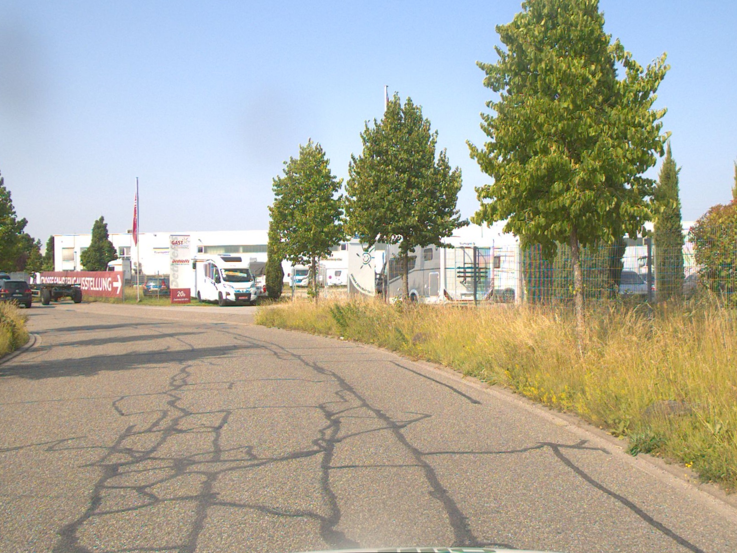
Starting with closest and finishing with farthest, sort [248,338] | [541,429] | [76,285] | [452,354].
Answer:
[541,429], [452,354], [248,338], [76,285]

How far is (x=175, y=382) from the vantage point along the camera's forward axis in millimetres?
10404

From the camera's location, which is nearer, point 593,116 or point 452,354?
point 593,116

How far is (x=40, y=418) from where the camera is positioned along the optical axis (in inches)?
325

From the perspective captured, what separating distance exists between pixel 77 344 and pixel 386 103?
29.9 feet

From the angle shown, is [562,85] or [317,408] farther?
[562,85]

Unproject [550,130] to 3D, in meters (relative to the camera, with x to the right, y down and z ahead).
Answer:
(2.49, -1.91, 10.09)

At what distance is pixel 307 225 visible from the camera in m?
23.9

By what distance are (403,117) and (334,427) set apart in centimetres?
1178

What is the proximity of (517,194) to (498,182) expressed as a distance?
1.49 feet

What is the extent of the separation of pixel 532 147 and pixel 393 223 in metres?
6.89

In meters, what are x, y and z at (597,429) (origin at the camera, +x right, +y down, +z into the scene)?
(2.21, 1.40, 7.09)

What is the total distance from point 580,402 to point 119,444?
453cm

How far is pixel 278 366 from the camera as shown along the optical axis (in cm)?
1212

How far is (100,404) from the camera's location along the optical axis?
9031 millimetres

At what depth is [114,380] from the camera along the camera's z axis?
11.0 metres

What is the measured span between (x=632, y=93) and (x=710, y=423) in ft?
16.7

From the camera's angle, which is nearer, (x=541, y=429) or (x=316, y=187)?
(x=541, y=429)

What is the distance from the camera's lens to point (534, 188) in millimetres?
10622

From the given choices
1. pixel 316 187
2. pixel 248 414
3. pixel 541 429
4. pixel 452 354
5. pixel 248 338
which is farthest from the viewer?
pixel 316 187

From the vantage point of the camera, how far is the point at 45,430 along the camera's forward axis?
7.47 meters

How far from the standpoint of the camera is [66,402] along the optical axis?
9086 millimetres

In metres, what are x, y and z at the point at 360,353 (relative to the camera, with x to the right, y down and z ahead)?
(-0.15, 1.41, 14.33)
